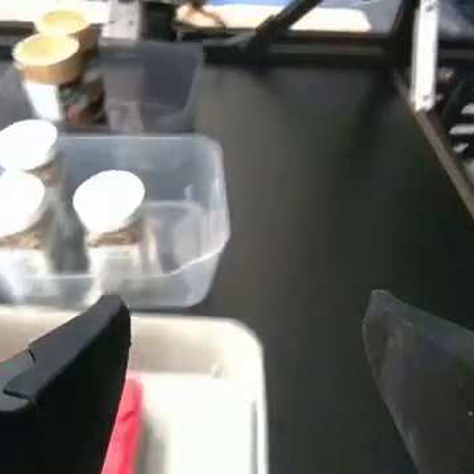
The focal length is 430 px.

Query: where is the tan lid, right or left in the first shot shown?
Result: left
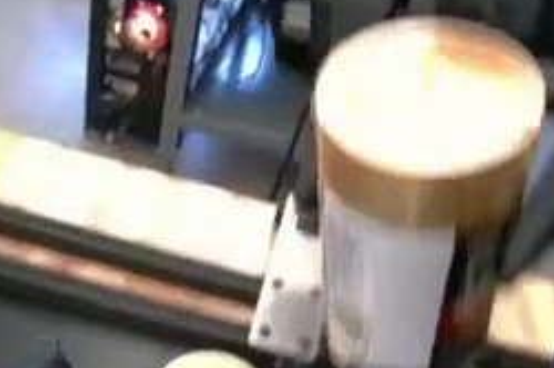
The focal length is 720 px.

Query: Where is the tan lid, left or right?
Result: right
